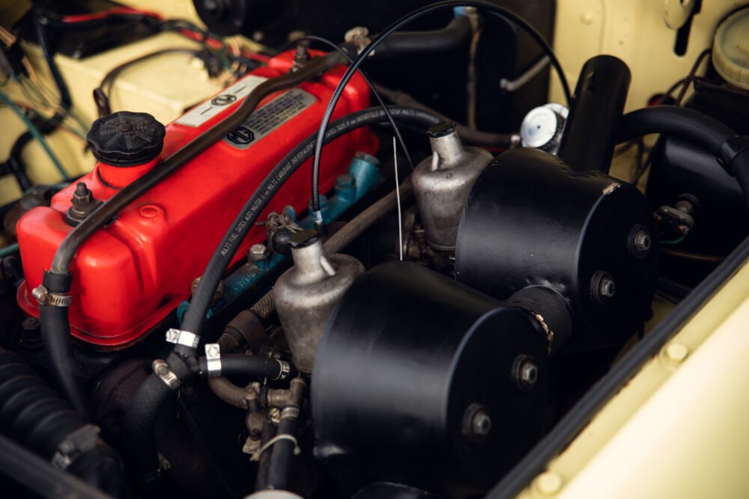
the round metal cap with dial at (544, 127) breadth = 4.8 cm
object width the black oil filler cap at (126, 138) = 6.1 cm
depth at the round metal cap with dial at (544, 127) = 106.6 cm
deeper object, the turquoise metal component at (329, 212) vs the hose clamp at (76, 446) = the turquoise metal component
